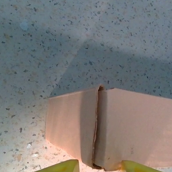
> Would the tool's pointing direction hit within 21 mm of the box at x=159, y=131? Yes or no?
no
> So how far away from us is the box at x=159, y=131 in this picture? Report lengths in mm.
The box at x=159, y=131 appears at a camera distance of 116 mm.
